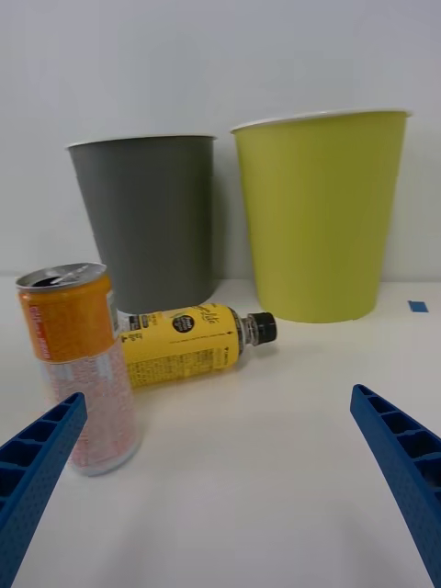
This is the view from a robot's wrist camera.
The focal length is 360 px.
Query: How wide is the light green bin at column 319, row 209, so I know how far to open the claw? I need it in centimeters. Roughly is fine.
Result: about 17 cm
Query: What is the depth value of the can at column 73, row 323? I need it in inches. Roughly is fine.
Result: about 8 in
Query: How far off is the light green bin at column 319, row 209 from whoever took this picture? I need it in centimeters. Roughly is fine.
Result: about 39 cm
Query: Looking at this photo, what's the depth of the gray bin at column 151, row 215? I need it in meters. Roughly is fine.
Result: about 0.46 m
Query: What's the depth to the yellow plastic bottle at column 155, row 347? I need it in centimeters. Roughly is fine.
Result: about 31 cm
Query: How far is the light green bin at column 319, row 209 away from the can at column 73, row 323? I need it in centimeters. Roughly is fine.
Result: about 29 cm
